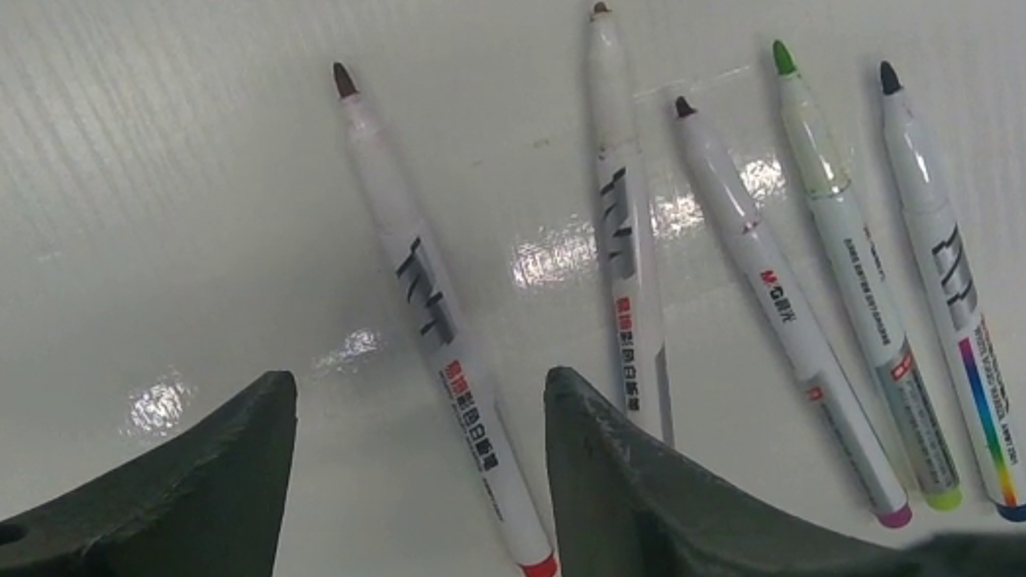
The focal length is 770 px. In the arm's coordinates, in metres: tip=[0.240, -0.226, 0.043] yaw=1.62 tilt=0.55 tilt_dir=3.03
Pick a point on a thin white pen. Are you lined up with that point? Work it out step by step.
Thin white pen: pixel (628, 254)
Spot straight below the gripper: (412, 333)
Error right in the picture ≈ 0.047 m
Error up in the picture ≈ 0.020 m
Picture right, in the arm's axes = (cos(yaw), sin(yaw)) = (cos(1.62), sin(1.62)) = (-0.049, 0.999)
Picture up, in the arm's axes = (-sin(yaw), cos(yaw)) = (-0.999, -0.049)
Move = error right × picture right + error up × picture up = 0.047 × (-0.049, 0.999) + 0.020 × (-0.999, -0.049) = (-0.022, 0.046) m
Target = tip + move = (0.240, -0.226) + (-0.022, 0.046) = (0.218, -0.180) m
Distance to move = √((-0.022)² + 0.046²) = 0.051 m
Lined up (within 0.02 m)? 0.051 ≥ 0.02, so no
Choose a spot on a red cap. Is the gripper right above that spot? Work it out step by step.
Red cap: pixel (540, 572)
Spot straight below the gripper: (412, 333)
Error right in the picture ≈ 0.032 m
Error up in the picture ≈ -0.066 m
Picture right, in the arm's axes = (cos(yaw), sin(yaw)) = (cos(1.62), sin(1.62)) = (-0.049, 0.999)
Picture up, in the arm's axes = (-sin(yaw), cos(yaw)) = (-0.999, -0.049)
Move = error right × picture right + error up × picture up = 0.032 × (-0.049, 0.999) + (-0.066) × (-0.999, -0.049) = (0.064, 0.035) m
Target = tip + move = (0.240, -0.226) + (0.064, 0.035) = (0.304, -0.191) m
Distance to move = √(0.064² + 0.035²) = 0.073 m
Lined up (within 0.02 m)? 0.073 ≥ 0.02, so no
